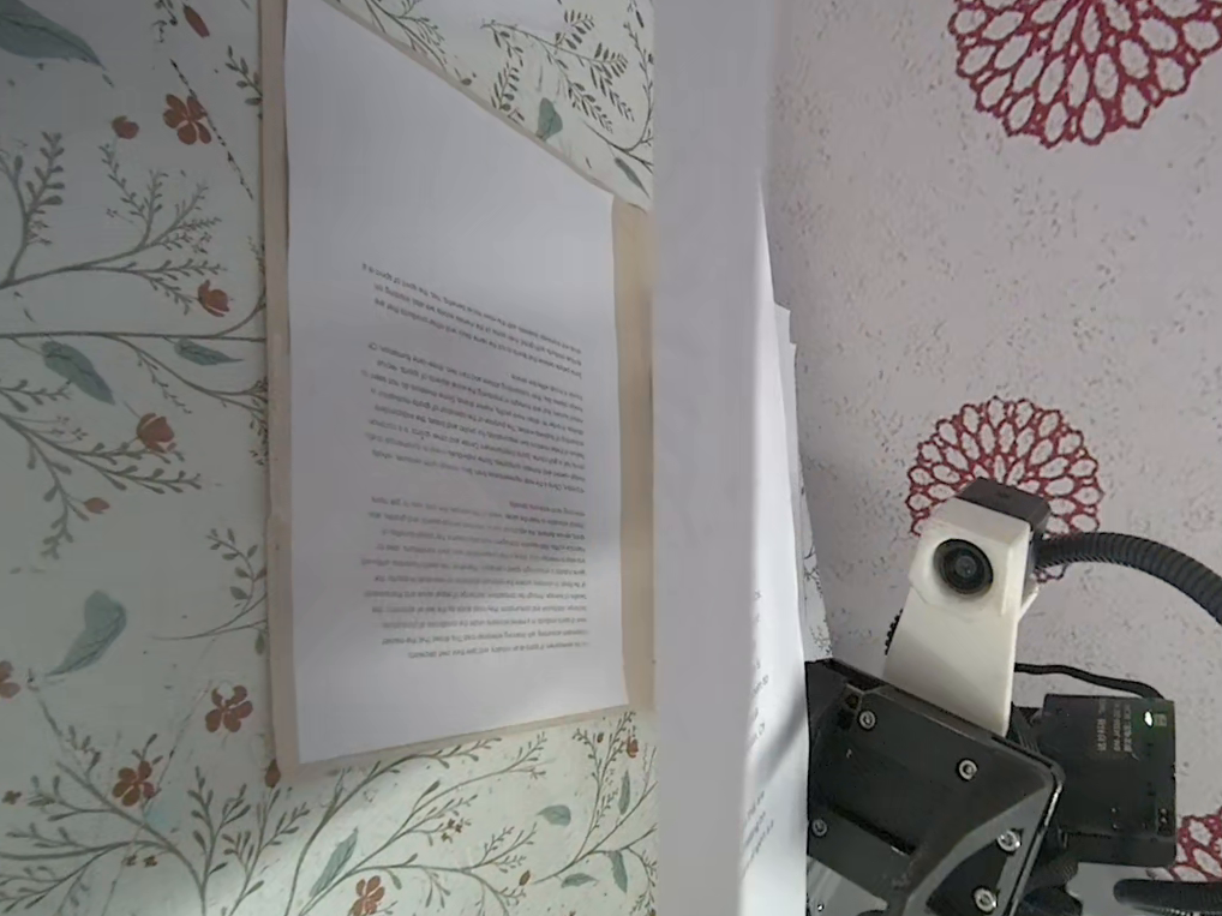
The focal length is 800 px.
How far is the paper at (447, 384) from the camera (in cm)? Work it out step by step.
Actual size ≈ 30.1 cm
Opposite edges: (440, 79), (457, 733)
Size in pixels = √((457 - 440)² + (733 - 79)²) = 654 px
Distance = focal length × actual size / size in pixels = 800 × 30.1 / 654 = 36.8 cm
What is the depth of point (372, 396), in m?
0.352
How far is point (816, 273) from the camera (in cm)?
76.1
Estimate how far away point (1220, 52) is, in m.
0.583
